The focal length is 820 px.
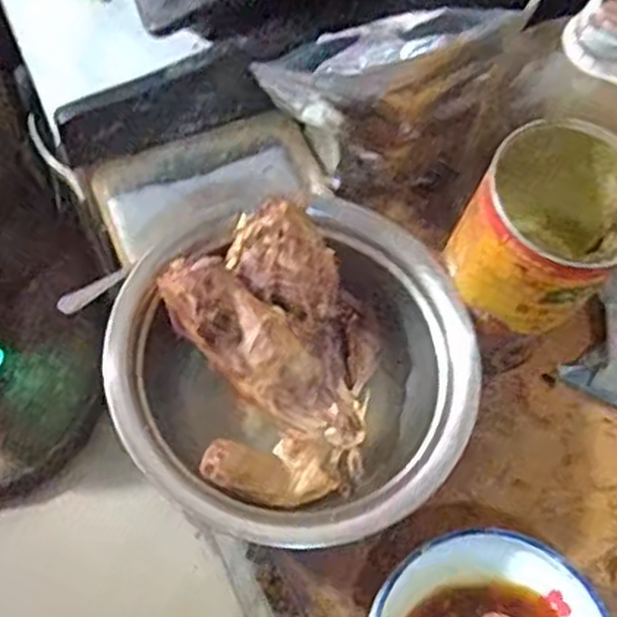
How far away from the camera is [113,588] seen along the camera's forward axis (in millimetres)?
1413

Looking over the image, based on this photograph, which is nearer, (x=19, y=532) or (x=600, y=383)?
(x=600, y=383)

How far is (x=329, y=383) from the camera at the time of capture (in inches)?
22.34

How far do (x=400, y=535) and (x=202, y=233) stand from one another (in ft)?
0.861

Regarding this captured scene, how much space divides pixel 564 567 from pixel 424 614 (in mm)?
101

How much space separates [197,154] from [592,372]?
0.357m

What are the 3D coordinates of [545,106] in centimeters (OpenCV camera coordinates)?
(14.9, -12.7, 53.2)

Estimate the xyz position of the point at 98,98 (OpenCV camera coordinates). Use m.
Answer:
(-0.147, -0.147, 0.577)

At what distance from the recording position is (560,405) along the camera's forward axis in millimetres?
647

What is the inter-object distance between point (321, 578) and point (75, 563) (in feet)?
3.165

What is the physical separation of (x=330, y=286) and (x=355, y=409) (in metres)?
0.091

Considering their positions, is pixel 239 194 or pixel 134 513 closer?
pixel 239 194

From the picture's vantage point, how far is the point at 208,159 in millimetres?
674

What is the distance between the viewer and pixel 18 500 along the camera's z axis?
54.56 inches

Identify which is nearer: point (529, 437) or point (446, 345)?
point (446, 345)

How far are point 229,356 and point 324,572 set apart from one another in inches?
6.73

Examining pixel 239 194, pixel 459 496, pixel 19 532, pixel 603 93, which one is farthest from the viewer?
pixel 19 532

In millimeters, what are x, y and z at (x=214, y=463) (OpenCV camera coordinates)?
(-61, 101, 528)

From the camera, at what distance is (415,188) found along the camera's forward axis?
68.3 cm

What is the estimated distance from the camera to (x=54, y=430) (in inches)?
54.82

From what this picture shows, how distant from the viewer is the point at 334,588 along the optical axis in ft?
1.882

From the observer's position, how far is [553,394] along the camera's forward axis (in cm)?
65.0

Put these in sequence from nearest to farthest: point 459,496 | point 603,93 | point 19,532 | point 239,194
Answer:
point 603,93, point 459,496, point 239,194, point 19,532
